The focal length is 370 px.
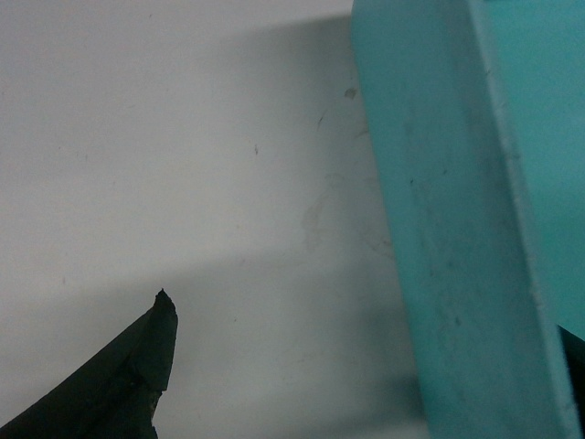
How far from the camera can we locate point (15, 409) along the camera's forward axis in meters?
0.143

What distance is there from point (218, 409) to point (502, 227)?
13.0 centimetres

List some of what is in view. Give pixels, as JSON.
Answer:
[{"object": "tub", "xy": [448, 219]}]

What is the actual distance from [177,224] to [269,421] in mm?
89

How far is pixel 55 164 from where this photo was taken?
0.519ft

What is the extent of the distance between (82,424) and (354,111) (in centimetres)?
14.8

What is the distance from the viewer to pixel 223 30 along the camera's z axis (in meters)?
0.172

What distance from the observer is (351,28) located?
0.545 feet

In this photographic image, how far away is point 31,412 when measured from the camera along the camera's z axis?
0.211 feet

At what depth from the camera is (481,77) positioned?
0.218 feet

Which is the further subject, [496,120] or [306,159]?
[306,159]

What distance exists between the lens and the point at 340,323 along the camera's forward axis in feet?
0.511

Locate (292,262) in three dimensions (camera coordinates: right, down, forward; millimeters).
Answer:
(-4, 14, 158)

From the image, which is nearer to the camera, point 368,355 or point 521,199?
point 521,199

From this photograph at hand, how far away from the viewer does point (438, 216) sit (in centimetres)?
9.9

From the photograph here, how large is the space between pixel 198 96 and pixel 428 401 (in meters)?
0.161

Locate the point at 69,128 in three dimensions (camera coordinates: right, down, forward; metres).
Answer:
(-0.101, -0.044, 0.161)
